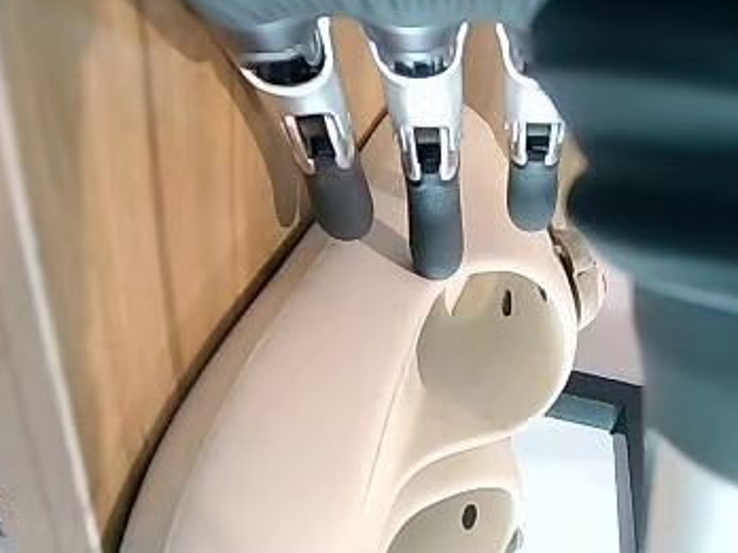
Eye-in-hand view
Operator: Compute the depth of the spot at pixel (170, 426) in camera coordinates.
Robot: 10.0 cm
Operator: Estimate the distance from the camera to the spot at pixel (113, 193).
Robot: 7.1 cm
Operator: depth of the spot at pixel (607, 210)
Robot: 5.4 cm
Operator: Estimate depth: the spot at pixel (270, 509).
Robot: 9.4 cm
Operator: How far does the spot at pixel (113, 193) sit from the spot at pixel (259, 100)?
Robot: 3.8 cm
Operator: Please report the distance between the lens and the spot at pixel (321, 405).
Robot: 10.5 cm
